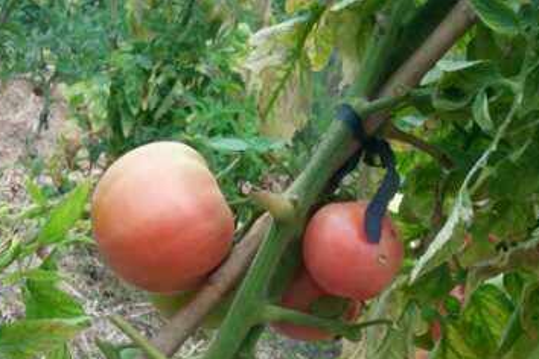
> Estimate the camera's range to pixel (361,230).
The range from the camera to pixel (361,230) is 101.9 centimetres.
> What's the z-distance of the green leaf seen at (465,358) from the camera?
The estimated depth of the green leaf seen at (465,358) from the camera is 118.5 centimetres.
> What depth does the camera see pixel (500,61) at?
From the lens, pixel (500,61) is about 101.7 centimetres away.
